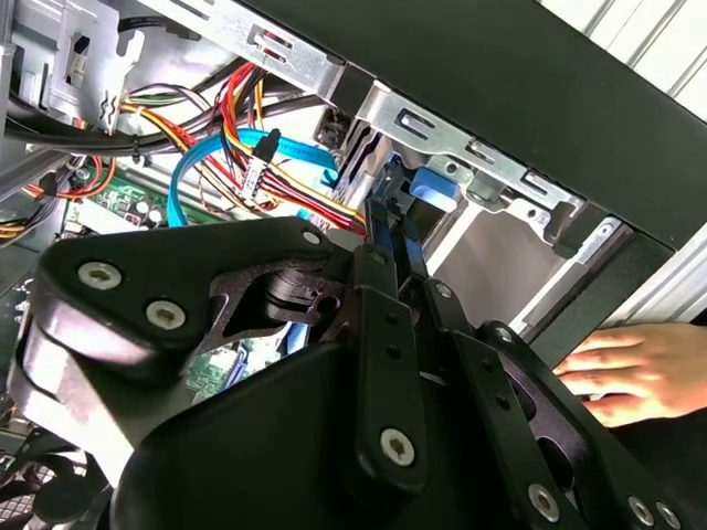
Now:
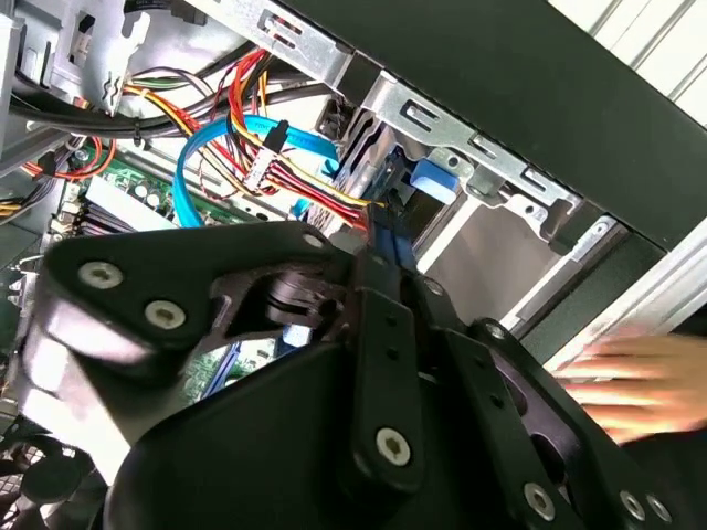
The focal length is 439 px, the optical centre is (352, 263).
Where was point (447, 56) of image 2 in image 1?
[441, 64]
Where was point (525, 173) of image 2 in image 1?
[525, 177]
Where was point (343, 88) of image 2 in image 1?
[336, 100]
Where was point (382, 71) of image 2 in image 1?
[375, 81]
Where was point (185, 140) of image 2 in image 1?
[180, 156]
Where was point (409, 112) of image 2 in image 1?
[404, 120]
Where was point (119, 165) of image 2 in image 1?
[120, 182]
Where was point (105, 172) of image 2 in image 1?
[106, 190]
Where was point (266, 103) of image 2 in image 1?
[263, 116]
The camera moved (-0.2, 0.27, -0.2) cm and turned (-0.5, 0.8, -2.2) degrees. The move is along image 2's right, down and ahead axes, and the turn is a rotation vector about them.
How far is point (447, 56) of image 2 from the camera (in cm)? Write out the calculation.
In image 1: (441, 64)
Lens distortion: small
With the camera's turn undone = (441, 64) rotated by (0.5, -0.8, 2.2) degrees = (443, 63)
Disparity in y = 63 - 56 = 7 px, too small to triangulate
Depth by eye ≈ 12.1 cm
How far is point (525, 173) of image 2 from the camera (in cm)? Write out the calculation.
In image 1: (525, 177)
Lens distortion: small
With the camera's turn undone = (525, 177) rotated by (0.5, -0.8, 2.2) degrees = (521, 180)
Disparity in y = 180 - 173 = 7 px, too small to triangulate
Depth by eye ≈ 14.4 cm
